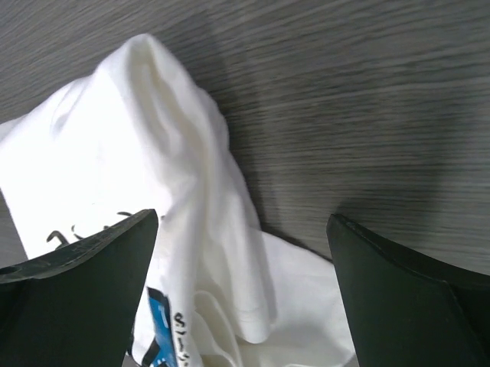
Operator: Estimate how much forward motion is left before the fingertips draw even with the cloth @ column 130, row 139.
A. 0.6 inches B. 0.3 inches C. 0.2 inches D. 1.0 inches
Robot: D
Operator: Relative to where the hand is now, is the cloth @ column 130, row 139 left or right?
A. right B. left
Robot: B
